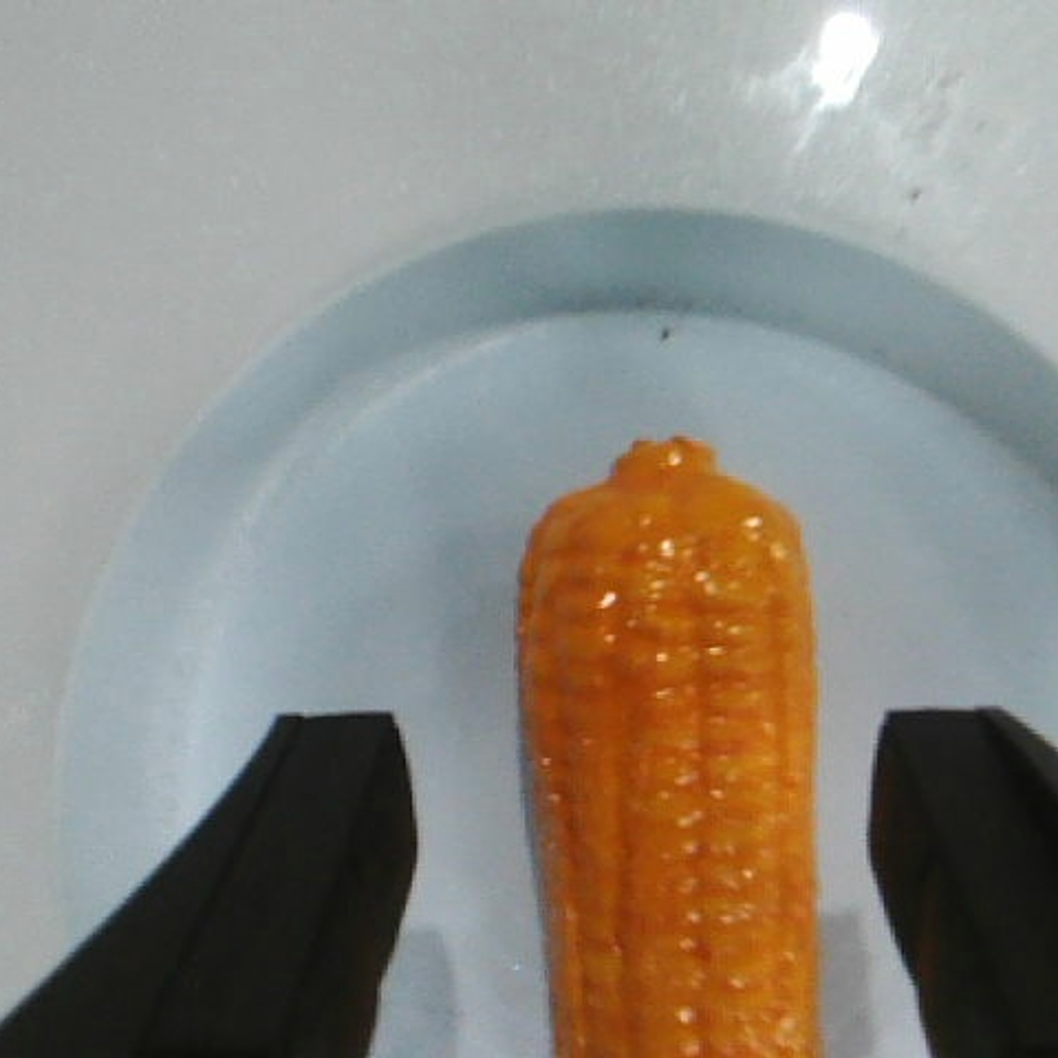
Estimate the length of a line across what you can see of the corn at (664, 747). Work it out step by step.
Actual size ≈ 4.2 cm
Edge pixels: (525, 747), (814, 747)
Apparent size = 814 - 525 = 289 px
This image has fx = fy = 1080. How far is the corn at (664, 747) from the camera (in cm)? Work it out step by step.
Depth = focal length * actual size / apparent size = 1080 * 4.2 / 289 = 15.7 cm
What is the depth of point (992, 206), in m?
0.19
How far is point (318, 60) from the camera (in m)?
0.20
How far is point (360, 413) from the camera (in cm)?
19.5
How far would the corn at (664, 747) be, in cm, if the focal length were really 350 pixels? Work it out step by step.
Depth = focal length * actual size / apparent size = 350 * 4.2 / 289 = 5.1 cm
